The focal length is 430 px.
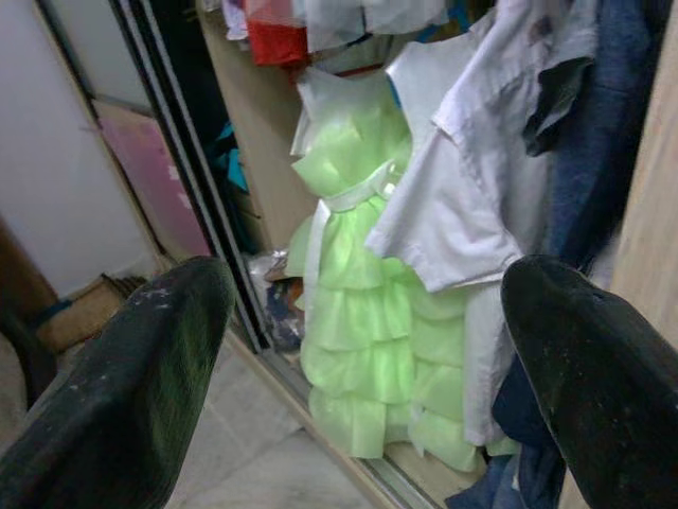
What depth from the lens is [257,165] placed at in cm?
86.7

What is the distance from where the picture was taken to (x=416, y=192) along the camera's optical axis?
1.505ft

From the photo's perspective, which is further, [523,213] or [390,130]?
[390,130]

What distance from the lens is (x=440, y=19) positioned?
18.09 inches

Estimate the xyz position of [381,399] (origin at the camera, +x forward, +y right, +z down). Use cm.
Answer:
(70.5, 6.3, 23.7)

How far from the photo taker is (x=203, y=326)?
81 millimetres

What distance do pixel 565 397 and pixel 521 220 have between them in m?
0.42

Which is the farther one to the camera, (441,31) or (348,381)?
(348,381)

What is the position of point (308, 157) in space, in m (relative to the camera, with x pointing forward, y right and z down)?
(0.629, -0.050, -0.140)

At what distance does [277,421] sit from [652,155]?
0.97 metres

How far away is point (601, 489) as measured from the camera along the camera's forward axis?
0.220ft

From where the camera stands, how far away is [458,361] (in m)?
0.58

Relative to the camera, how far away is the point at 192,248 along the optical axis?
108.5cm

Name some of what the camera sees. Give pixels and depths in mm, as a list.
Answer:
- white shirt [466, 212]: 435 mm
- dress [359, 318]: 676 mm

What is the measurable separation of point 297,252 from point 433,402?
323 mm

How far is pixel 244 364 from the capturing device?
1169 millimetres

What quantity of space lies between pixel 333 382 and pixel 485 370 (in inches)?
11.06

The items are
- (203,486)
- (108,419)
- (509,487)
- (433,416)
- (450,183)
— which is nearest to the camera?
(108,419)
